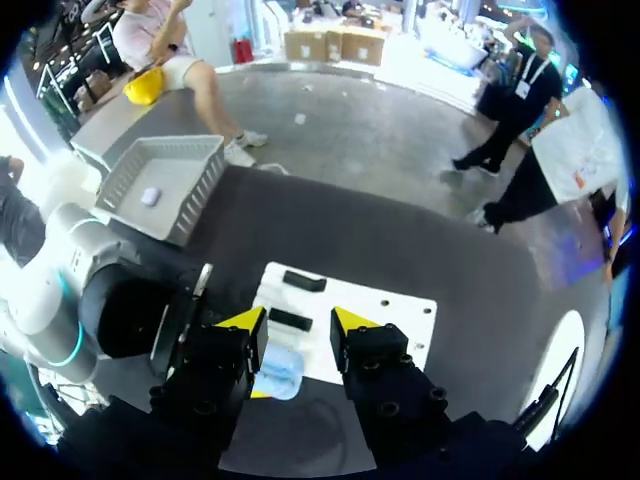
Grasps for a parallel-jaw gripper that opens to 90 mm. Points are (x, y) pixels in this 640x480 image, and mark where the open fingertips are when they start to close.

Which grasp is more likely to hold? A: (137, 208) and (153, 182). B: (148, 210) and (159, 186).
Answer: B

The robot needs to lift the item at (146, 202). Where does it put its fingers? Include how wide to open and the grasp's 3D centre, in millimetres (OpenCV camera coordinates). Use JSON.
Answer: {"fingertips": [[142, 211], [159, 184]], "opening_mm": 80, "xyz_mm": [-380, -87, 405]}

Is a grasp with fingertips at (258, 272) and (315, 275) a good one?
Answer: No

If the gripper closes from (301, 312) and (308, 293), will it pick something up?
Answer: No

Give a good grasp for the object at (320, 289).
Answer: [[300, 296], [308, 272]]

